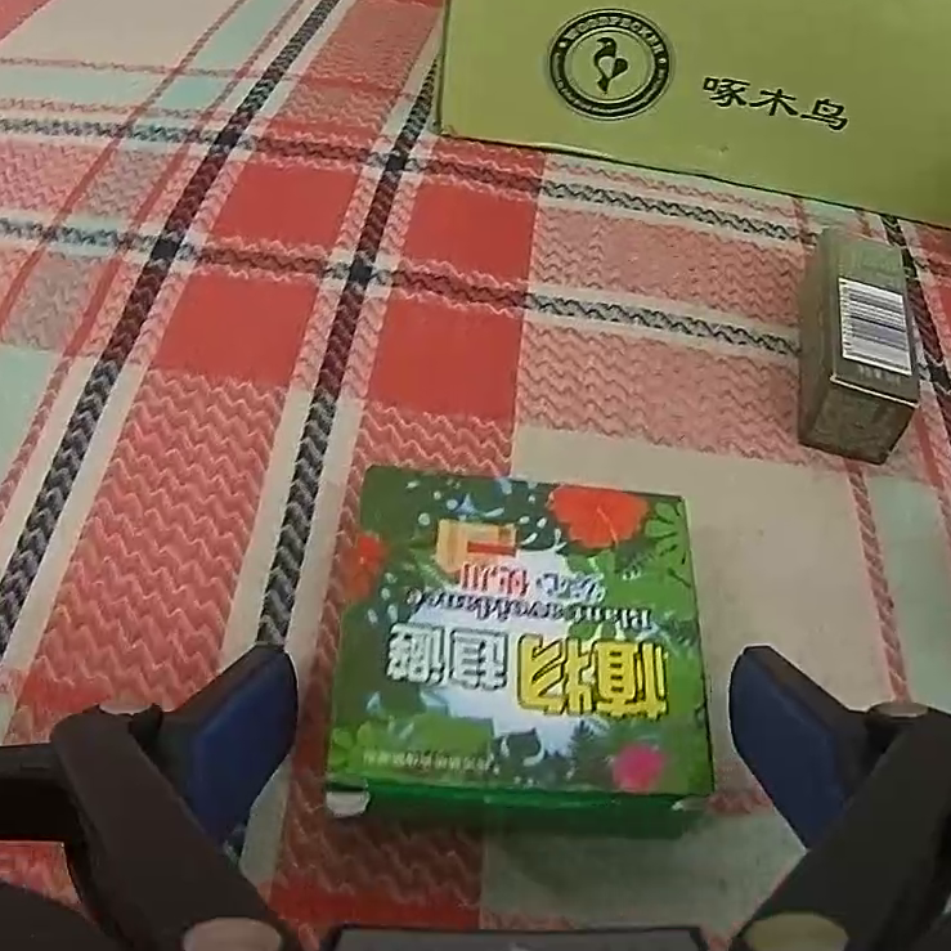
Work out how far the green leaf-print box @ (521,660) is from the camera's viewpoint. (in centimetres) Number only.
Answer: 14
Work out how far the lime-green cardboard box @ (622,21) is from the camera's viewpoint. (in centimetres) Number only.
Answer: 24
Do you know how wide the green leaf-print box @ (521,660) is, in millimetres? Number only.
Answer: 56
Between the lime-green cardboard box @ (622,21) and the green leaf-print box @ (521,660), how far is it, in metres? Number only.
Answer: 0.18
